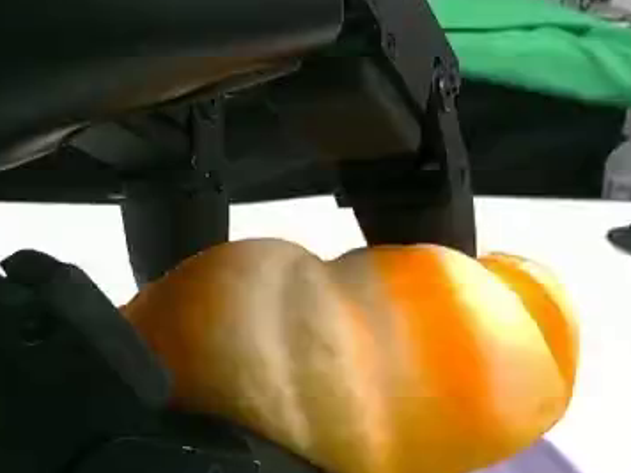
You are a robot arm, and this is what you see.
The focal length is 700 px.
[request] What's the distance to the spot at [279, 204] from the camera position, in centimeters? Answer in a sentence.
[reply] From the lens, the spot at [279, 204] is about 49.8 centimeters away.
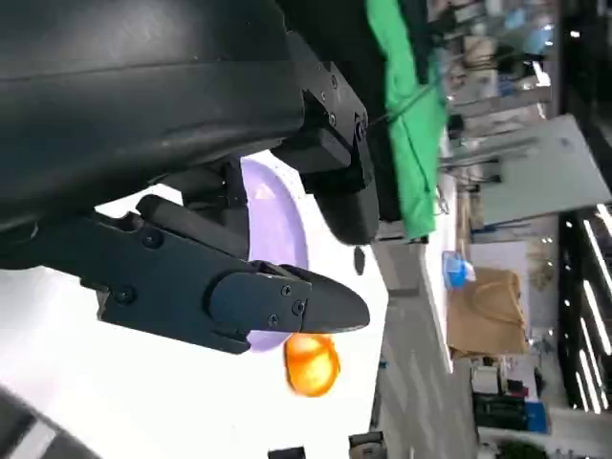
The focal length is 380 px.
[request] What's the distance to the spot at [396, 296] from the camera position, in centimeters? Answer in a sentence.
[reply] From the lens, the spot at [396, 296] is about 129.4 centimeters away.
